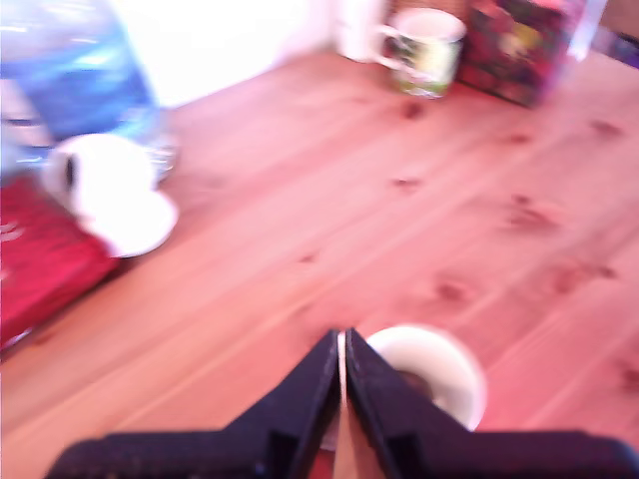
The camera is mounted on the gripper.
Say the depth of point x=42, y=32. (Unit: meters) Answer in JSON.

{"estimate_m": 0.380}

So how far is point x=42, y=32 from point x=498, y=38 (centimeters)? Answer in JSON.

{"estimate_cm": 50.3}

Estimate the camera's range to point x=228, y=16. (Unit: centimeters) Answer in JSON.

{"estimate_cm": 60.6}

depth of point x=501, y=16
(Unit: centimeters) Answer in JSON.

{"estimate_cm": 55.4}

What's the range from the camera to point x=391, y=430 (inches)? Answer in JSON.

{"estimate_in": 2.9}

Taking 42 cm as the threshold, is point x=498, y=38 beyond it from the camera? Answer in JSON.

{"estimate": true}

